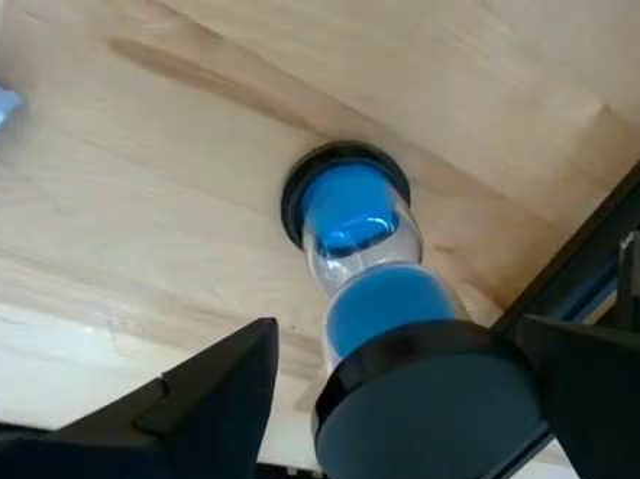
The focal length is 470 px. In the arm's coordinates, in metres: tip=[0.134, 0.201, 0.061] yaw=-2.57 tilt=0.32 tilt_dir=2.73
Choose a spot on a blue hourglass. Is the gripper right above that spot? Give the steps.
Blue hourglass: at (365, 282)
Spot straight below the gripper: (406, 338)
Offset right in the picture ≈ -0.009 m
Offset up in the picture ≈ 0.015 m
Picture right, in the arm's axes = (cos(yaw), sin(yaw)) = (cos(-2.57), sin(-2.57)) = (-0.841, -0.541)
Picture up, in the arm's axes = (-sin(yaw), cos(yaw)) = (0.541, -0.841)
Move = offset right × picture right + offset up × picture up = -0.009 × (-0.841, -0.541) + 0.015 × (0.541, -0.841) = (0.016, -0.008) m
Goal = tip + move = (0.134, 0.201) + (0.016, -0.008) = (0.150, 0.193) m
Distance to move = √(0.016² + (-0.008)²) = 0.018 m
Lined up (within 0.02 m)? 0.018 < 0.02, so yes
